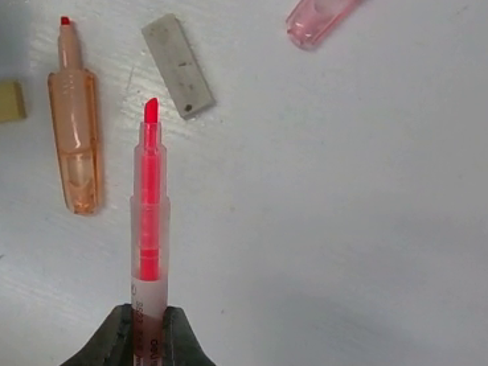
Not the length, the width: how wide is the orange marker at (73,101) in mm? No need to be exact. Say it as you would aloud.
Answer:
Twenty-five millimetres
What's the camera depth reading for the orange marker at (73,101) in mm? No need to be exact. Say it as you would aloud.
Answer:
Two hundred ninety-eight millimetres
